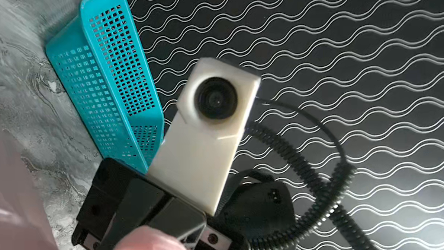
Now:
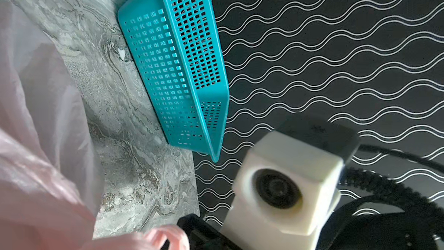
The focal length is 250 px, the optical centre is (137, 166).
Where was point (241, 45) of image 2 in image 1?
[170, 73]
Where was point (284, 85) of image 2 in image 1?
hidden
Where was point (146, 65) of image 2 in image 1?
[79, 96]
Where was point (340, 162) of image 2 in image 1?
moved
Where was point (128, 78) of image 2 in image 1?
[61, 108]
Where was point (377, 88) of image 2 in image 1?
[280, 109]
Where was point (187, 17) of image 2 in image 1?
[117, 50]
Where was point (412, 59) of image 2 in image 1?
[301, 85]
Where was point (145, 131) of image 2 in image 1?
[83, 159]
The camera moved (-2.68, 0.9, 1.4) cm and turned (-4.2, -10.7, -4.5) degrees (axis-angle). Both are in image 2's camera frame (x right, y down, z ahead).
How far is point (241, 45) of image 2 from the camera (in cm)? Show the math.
Same point in image 1: (170, 73)
Lens distortion: small, but non-square pixels can throw off triangulation
Depth by eye ≈ 63.3 cm
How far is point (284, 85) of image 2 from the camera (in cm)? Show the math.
Same point in image 1: hidden, so can't triangulate
Depth by eye ≈ 60.2 cm
